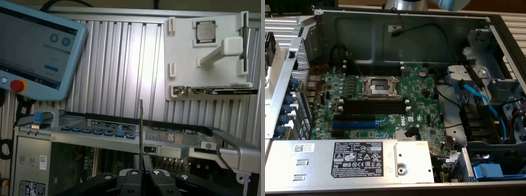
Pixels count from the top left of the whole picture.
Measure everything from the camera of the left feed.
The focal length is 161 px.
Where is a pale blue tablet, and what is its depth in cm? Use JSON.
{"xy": [37, 49], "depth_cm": 42.7}
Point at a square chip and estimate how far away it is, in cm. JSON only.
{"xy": [206, 30], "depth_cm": 38.9}
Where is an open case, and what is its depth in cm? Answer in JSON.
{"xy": [122, 126], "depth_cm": 42.0}
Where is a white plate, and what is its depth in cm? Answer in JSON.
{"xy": [183, 61], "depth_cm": 40.8}
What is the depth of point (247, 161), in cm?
24.3
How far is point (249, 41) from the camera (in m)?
0.40
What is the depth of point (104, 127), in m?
0.42
